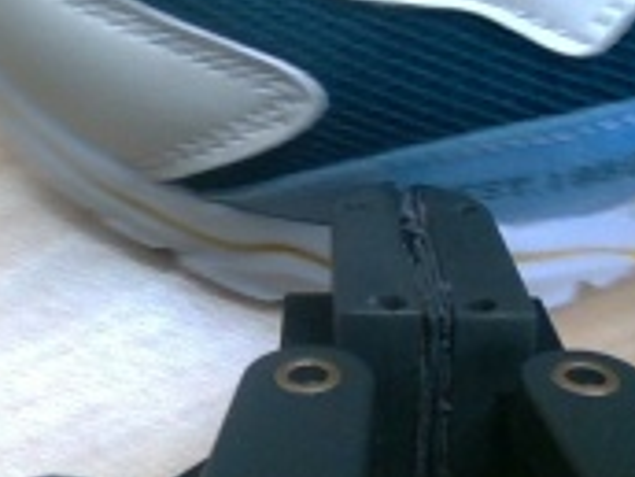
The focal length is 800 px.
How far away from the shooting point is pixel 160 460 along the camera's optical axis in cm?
12.2

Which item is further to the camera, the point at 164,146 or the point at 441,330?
the point at 164,146

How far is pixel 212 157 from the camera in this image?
0.111 meters

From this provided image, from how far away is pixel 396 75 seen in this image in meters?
0.105

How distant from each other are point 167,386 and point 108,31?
0.054 meters

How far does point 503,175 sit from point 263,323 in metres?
0.049

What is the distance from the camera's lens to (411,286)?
0.086 metres

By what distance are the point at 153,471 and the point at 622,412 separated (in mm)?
76

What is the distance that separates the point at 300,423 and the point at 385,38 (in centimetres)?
5.6

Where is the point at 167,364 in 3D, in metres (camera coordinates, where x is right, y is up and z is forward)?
(-0.024, -0.020, 0.127)

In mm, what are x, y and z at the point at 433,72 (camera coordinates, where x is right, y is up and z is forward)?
(15, 22, 106)

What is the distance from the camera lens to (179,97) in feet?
0.347

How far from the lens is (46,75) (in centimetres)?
10.9

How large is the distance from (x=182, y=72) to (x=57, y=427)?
5.8cm

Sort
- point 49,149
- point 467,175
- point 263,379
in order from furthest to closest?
1. point 49,149
2. point 467,175
3. point 263,379

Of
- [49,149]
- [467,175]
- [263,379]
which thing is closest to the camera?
[263,379]

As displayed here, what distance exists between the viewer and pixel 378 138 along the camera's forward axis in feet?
0.352

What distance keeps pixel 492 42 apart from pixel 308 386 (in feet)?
0.181

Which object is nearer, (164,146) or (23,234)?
(164,146)

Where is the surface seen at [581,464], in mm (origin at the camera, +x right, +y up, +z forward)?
(21, -18, 63)

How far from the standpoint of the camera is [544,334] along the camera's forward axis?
90 mm

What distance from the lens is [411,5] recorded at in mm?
104
